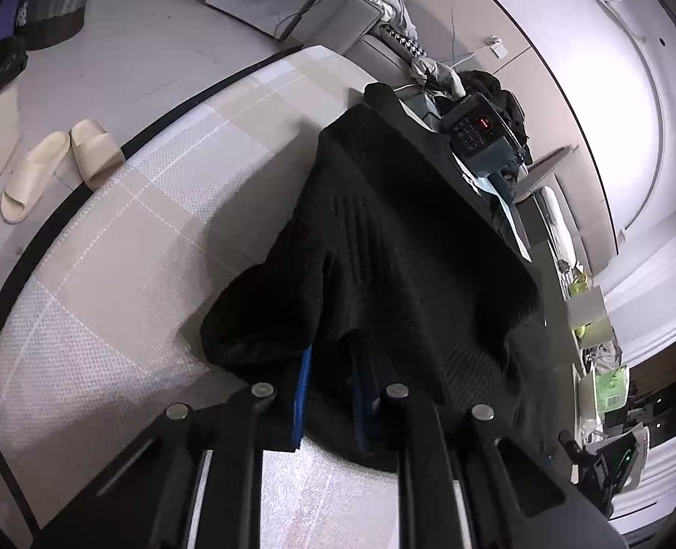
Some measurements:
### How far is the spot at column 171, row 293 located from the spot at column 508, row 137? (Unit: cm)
96.2 cm

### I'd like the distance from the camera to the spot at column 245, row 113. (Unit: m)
0.155 m

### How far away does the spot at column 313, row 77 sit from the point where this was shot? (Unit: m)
0.236 m

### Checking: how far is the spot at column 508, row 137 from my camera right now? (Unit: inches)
27.2 in

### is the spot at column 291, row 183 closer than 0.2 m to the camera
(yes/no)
yes

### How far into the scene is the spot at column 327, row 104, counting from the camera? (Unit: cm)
22.6 cm

